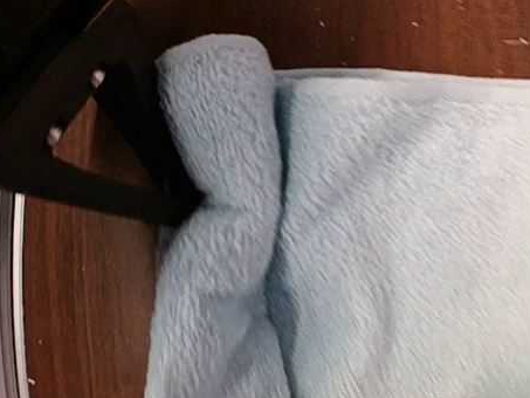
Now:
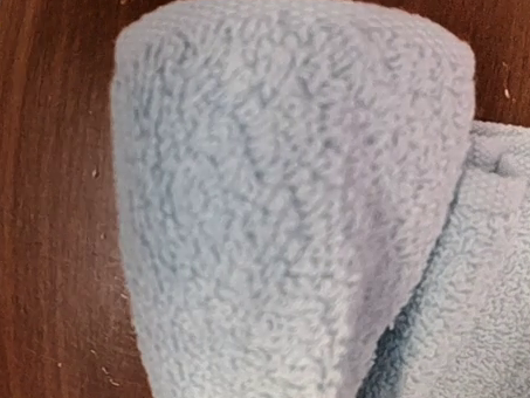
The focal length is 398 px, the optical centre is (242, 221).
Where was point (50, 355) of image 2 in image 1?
[78, 263]
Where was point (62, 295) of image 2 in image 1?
[87, 214]
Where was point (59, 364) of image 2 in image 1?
[83, 269]
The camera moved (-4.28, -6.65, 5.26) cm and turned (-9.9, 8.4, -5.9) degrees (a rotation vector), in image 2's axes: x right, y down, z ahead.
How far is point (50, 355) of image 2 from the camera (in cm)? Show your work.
Same point in image 1: (78, 263)
Lens distortion: too large to triangulate
Depth by eye ~ 12.2 cm
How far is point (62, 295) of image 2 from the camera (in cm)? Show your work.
Same point in image 1: (87, 214)
Lens distortion: too large to triangulate
Depth by eye ~ 11.5 cm
